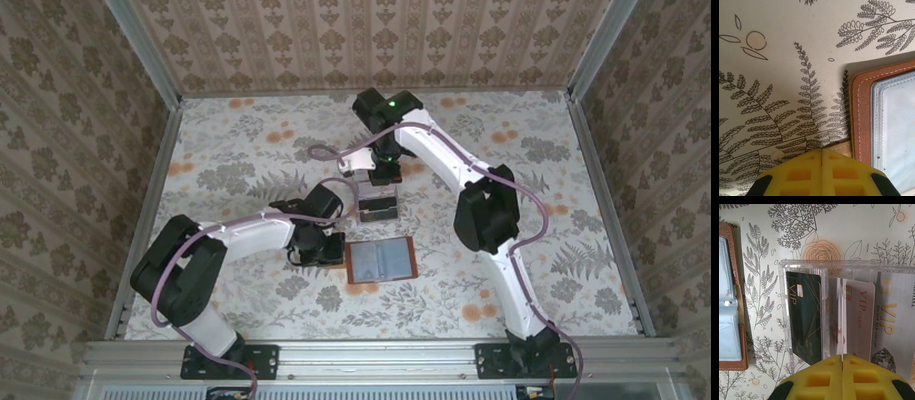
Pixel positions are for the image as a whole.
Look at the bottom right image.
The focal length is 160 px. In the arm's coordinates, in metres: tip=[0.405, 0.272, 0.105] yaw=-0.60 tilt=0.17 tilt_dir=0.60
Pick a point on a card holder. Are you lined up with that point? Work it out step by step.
Card holder: at (724, 298)
Going straight down, the gripper lands at: (837, 326)
Offset right in the picture ≈ -0.113 m
Offset up in the picture ≈ 0.021 m
Picture right, in the arm's axes = (cos(yaw), sin(yaw)) = (cos(-0.60), sin(-0.60)) = (0.825, -0.565)
Picture up, in the arm's axes = (-sin(yaw), cos(yaw)) = (0.565, 0.825)
Move = offset right * picture right + offset up * picture up = -0.113 * (0.825, -0.565) + 0.021 * (0.565, 0.825) = (-0.081, 0.081) m
Goal = tip + move = (0.405, 0.272) + (-0.081, 0.081) = (0.324, 0.353) m
Distance to move = sqrt((-0.081)^2 + 0.081^2) = 0.115 m
Lined up (within 0.02 m)? 0.115 >= 0.02, so no
